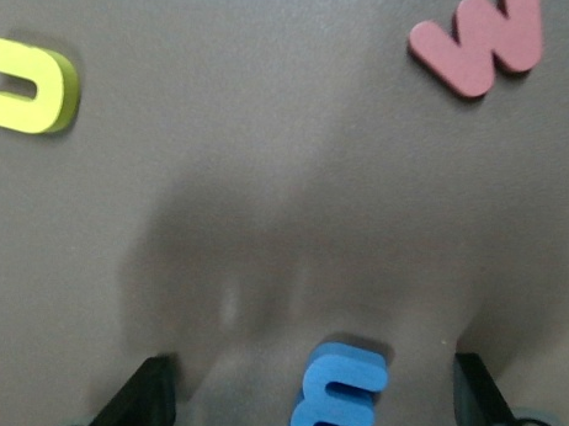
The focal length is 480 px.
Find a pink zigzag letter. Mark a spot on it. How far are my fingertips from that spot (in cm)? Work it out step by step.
Where the fingertips would meet: at (314, 361), depth ~ 16.4 cm
Pink zigzag letter: at (511, 35), depth ~ 12.3 cm
Ahead = object depth - fingertip depth = 12.3 - 16.4 = -4.1 cm
Right of the fingertips ~ 5.4 cm
Down from the fingertips ~ -9.9 cm
Total distance = sqrt(ahead**2 + right**2 + down**2) = sqrt((-4.1)**2 + 5.4**2 + (-9.9)**2) = 12.0 cm
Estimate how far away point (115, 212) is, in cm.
14.1
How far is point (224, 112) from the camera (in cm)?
13.5
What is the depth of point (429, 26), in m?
0.123
